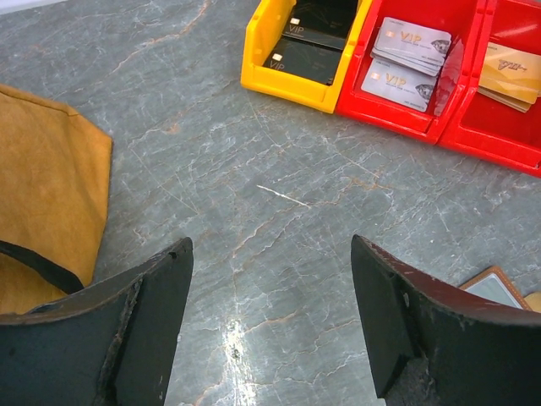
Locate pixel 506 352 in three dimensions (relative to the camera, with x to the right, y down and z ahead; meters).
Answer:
(0.036, 0.023, 0.052)

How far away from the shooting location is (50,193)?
1.034 ft

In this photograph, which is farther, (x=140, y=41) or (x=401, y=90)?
(x=140, y=41)

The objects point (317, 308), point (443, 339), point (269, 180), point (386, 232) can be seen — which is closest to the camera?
point (443, 339)

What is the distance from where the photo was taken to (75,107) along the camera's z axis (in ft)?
1.436

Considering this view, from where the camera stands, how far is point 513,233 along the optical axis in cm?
36.4

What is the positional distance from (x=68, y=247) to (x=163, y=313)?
267mm

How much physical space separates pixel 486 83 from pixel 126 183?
451 mm

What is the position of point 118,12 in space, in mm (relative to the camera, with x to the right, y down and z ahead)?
(-233, -285, 487)

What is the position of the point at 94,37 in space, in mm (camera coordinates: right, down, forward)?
(-263, -241, 474)

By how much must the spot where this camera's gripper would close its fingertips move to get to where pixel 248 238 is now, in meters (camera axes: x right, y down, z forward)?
(-0.028, 0.020, 0.225)

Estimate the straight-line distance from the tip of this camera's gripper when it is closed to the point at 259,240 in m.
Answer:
0.225

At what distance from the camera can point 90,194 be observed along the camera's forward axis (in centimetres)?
37.5

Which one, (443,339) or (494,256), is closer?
(443,339)

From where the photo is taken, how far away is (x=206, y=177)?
39.9 centimetres

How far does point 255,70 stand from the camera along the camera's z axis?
39.2cm

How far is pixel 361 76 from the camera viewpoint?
430 mm

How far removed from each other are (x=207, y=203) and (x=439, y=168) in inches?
10.91

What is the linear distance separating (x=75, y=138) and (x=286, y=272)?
0.291m

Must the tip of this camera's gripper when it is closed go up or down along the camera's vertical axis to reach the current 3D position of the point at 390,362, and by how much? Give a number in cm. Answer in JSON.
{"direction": "down", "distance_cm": 2.9}

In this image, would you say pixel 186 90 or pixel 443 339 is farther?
pixel 186 90

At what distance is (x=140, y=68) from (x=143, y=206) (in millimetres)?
203

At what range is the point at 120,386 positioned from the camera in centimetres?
8.0

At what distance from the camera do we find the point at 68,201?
333mm

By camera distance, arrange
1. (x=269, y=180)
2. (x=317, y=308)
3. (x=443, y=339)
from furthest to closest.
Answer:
(x=269, y=180) → (x=317, y=308) → (x=443, y=339)

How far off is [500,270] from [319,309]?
198 millimetres

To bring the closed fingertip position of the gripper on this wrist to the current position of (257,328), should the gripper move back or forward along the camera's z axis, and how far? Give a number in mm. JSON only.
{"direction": "forward", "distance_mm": 195}
